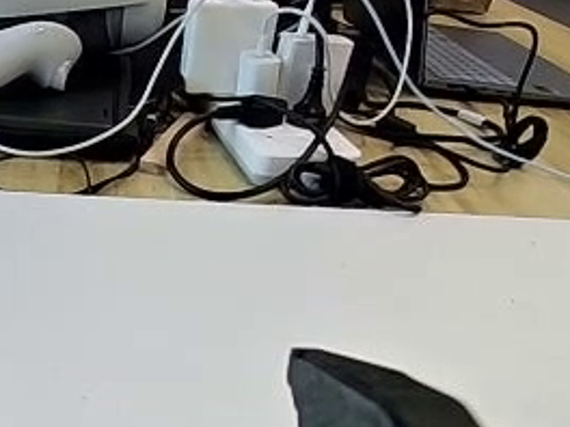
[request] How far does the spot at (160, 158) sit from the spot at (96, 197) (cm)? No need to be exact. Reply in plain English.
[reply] About 10 centimetres.
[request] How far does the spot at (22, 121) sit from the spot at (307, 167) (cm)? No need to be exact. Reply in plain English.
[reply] About 23 centimetres.
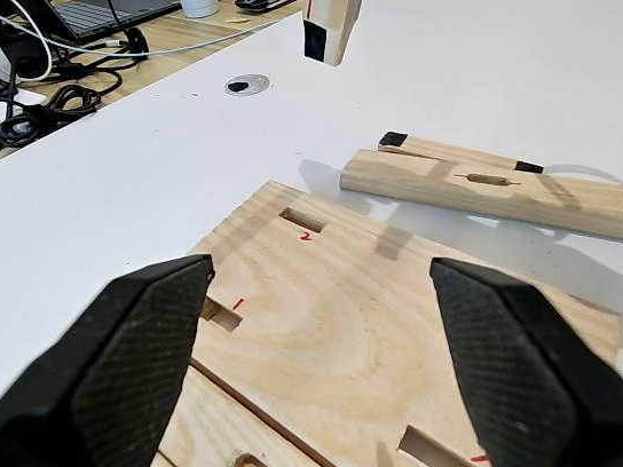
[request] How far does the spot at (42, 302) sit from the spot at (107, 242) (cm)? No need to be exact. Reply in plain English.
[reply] About 6 centimetres.
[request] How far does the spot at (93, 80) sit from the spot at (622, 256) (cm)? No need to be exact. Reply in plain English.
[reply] About 66 centimetres.
